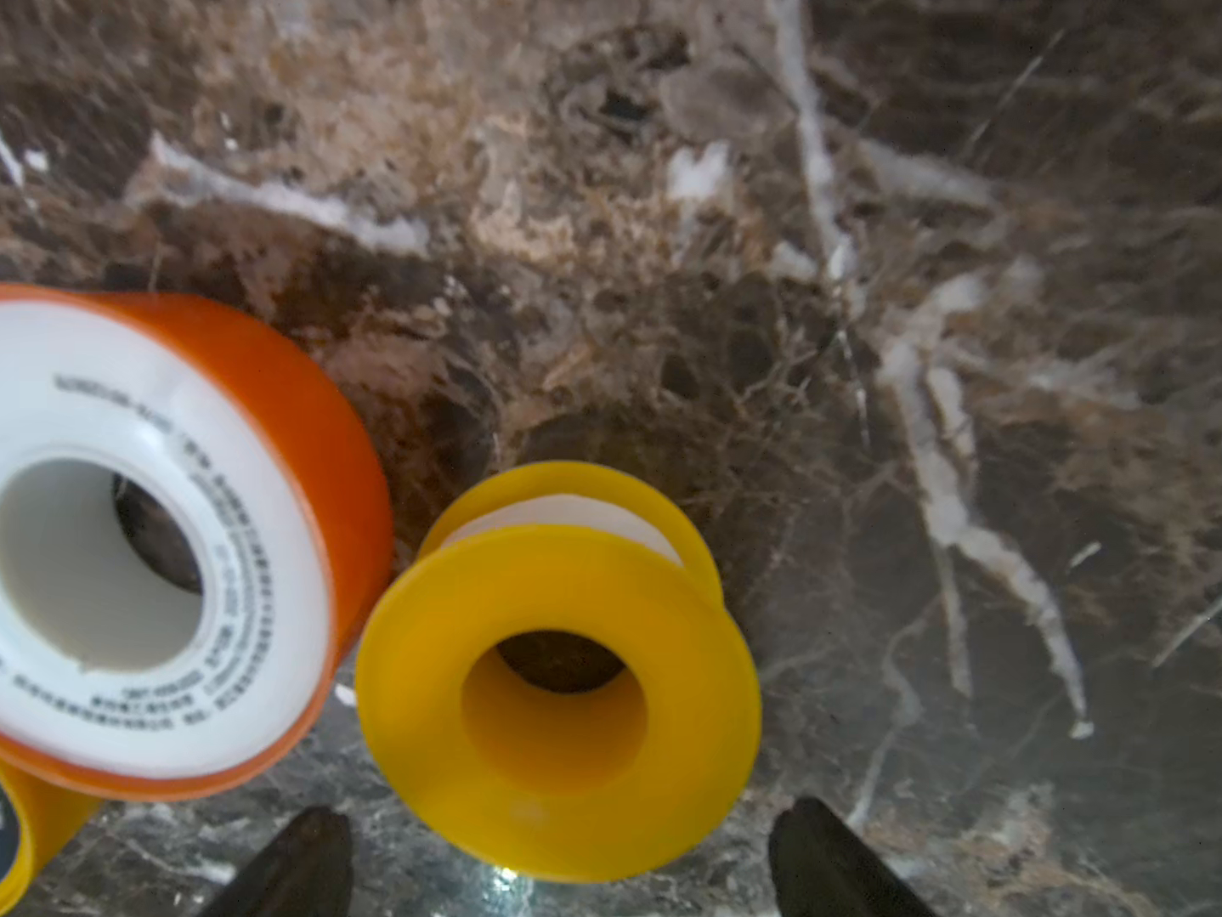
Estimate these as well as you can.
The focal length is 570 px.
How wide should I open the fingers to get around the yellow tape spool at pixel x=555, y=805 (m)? 0.057
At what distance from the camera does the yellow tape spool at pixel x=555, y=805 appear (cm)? 8.8
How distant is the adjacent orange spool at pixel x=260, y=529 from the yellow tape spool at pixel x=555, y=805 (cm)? 5.7
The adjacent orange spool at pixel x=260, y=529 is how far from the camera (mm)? 77
